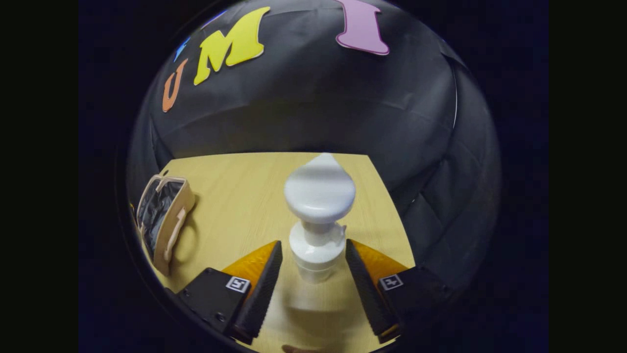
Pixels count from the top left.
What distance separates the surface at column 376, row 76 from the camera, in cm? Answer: About 36.2 cm
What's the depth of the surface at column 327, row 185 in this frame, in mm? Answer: About 95 mm
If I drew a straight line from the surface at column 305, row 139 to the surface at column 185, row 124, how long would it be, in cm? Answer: About 53.1 cm
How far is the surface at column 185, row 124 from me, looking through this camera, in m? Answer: About 0.468 m
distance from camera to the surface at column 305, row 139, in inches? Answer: About 21.7 in
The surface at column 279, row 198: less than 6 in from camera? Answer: No
